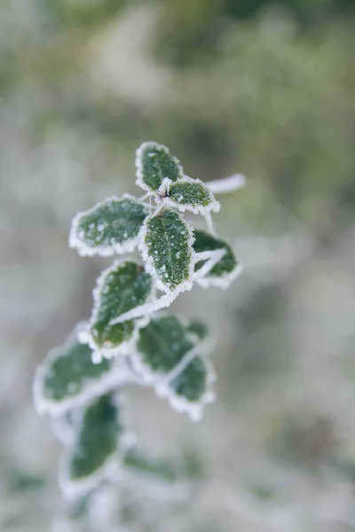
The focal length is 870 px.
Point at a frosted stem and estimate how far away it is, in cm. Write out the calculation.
Location: (145, 309)
Opposite edges: (110, 324), (176, 296)
Apparent size = √((176 - 110)² + (324 - 296)²) = 72 px
Physical size ≈ 1.4 cm
Distance = focal length · physical size / apparent size = 870 · 1.4 / 72 = 16.9 cm
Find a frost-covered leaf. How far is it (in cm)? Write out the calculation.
Location: (92, 448)
Opposite edges: (73, 497), (112, 396)
Apparent size = √((112 - 73)² + (497 - 396)²) = 108 px
Physical size ≈ 2.7 cm
Distance = focal length · physical size / apparent size = 870 · 2.7 / 108 = 21.8 cm
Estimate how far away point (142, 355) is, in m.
0.198
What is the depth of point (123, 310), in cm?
17.9
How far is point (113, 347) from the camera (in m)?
0.174
